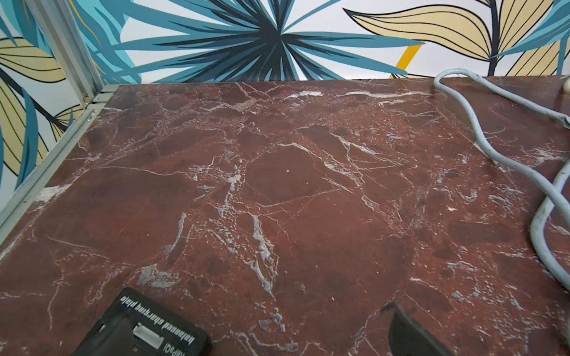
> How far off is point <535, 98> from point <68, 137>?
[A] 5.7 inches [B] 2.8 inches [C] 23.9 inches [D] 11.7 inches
[C] 23.9 inches
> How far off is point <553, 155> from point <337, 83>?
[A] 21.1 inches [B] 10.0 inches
[B] 10.0 inches
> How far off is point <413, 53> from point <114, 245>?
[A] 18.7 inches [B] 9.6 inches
[A] 18.7 inches
